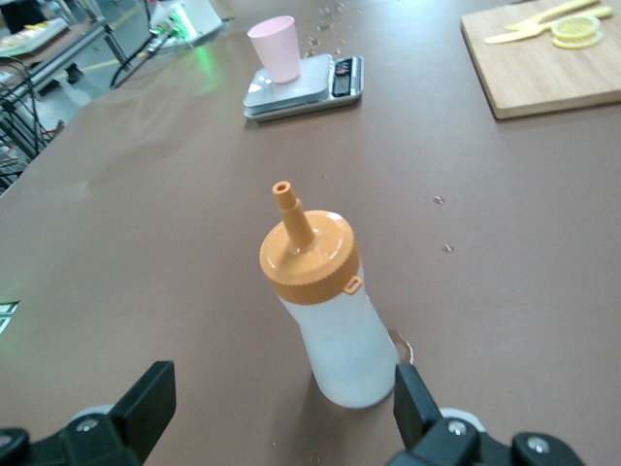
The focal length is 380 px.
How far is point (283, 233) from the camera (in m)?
0.206
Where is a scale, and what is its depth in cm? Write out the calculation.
Position in the image: (328, 83)
Endpoints: (244, 97), (362, 74)
Size in the image = √((362 − 244)² + (97 − 74)²) = 120 px
True size ≈ 20.3 cm
Depth = focal length × true size / size in the image = 380 × 20.3 / 120 = 64.3 cm
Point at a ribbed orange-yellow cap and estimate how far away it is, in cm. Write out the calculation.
Position in the image: (309, 257)
Endpoints: (265, 239), (357, 250)
Size in the image = √((357 − 265)² + (250 − 239)²) = 93 px
True size ≈ 5.1 cm
Depth = focal length × true size / size in the image = 380 × 5.1 / 93 = 20.8 cm
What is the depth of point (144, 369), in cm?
36.5
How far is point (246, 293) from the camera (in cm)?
39.5
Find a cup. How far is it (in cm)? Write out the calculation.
Position in the image: (273, 36)
Endpoints: (267, 19), (295, 76)
Size in the image = √((295 − 267)² + (76 − 19)²) = 64 px
True size ≈ 10.1 cm
Depth = focal length × true size / size in the image = 380 × 10.1 / 64 = 60.0 cm
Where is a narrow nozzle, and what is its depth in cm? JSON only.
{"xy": [301, 232], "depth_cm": 18.8}
